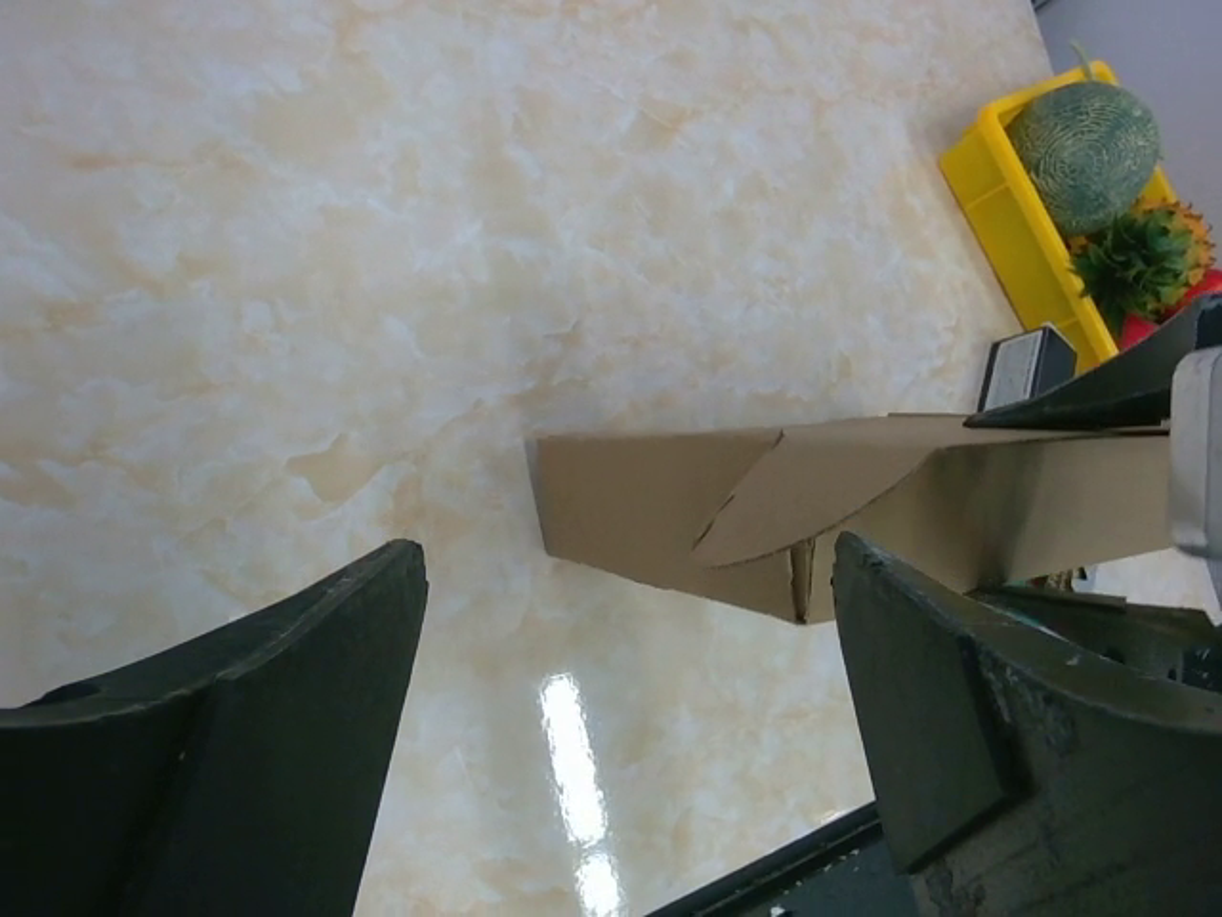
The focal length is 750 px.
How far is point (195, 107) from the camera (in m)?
0.349
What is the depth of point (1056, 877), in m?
0.072
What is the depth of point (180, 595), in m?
0.305
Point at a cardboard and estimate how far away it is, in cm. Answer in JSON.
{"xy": [732, 516], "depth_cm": 24.3}
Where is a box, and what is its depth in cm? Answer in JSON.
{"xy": [1033, 362], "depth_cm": 56.9}
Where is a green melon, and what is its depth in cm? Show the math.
Pixel: (1083, 138)
Edge pixels: (1056, 91), (1127, 208)
Size in pixels = √((1127 − 1056)² + (208 − 91)²) = 137 px
Actual size ≈ 10.9 cm
Distance from the camera = focal length × actual size ÷ size in pixels = 750 × 10.9 ÷ 137 = 59.7 cm
